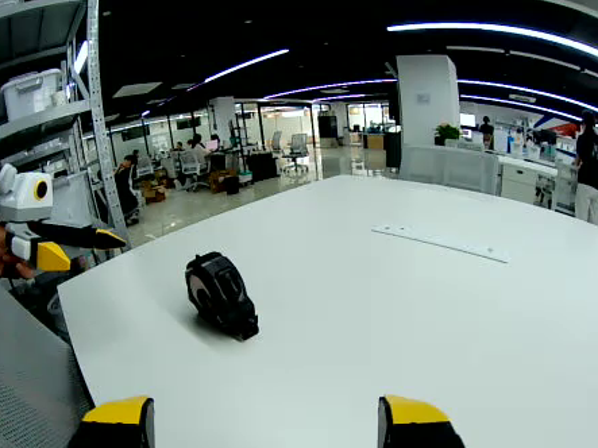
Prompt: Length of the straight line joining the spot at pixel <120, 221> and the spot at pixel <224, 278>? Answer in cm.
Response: 91.5 centimeters

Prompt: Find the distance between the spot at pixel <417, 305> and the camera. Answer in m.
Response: 0.338 meters

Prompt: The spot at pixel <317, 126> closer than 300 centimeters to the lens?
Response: nope

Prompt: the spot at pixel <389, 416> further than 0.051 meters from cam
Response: yep

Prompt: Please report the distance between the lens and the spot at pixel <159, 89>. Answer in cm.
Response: 492.3 centimeters

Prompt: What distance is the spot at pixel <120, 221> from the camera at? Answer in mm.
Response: 972 millimeters

